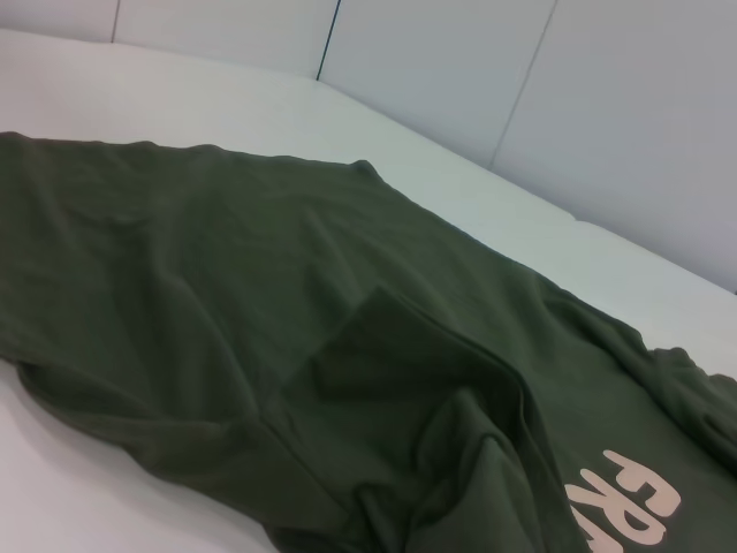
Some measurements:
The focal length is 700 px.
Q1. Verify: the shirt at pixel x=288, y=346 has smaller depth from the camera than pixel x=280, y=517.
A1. no

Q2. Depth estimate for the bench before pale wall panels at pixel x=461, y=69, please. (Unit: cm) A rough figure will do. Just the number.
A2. 110

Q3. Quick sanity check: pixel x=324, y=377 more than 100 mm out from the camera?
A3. yes

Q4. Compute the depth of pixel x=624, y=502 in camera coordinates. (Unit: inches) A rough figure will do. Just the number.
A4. 15

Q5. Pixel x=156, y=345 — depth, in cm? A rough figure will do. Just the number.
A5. 36

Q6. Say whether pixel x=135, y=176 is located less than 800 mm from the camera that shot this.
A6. yes

